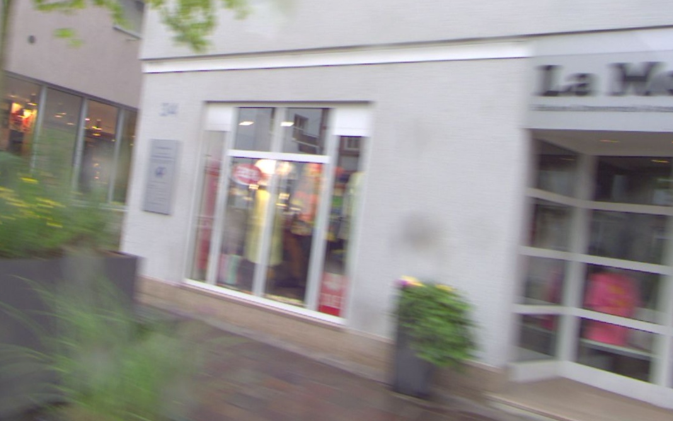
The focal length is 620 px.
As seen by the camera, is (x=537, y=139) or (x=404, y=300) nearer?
(x=404, y=300)

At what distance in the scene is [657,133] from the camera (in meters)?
4.97

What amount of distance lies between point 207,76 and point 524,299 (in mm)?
4278

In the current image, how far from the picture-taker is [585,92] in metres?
5.20

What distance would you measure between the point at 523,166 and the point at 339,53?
2.15 meters

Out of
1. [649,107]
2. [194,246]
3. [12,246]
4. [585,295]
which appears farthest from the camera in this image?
[194,246]

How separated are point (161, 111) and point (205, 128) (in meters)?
0.80

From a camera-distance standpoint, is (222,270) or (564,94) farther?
(222,270)

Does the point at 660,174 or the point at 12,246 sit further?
the point at 660,174

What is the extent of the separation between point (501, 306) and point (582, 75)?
1907mm

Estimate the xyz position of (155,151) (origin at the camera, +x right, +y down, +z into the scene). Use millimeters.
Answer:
(-2336, -733, 7793)

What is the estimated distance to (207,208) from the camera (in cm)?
768

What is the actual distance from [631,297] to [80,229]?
5323mm

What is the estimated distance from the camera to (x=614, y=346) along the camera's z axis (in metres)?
6.55

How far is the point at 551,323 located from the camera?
23.7ft

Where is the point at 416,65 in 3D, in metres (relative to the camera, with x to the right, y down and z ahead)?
(0.74, -1.32, 6.00)

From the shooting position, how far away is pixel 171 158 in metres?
7.60

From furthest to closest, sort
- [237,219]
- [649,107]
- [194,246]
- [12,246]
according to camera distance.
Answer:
[237,219] > [194,246] > [649,107] > [12,246]

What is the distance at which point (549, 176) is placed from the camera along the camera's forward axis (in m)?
14.1

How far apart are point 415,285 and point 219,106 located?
11.2ft

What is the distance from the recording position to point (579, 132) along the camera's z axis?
17.2ft

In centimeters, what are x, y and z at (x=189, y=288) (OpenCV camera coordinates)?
(-176, 90, 726)

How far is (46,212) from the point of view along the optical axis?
372 cm
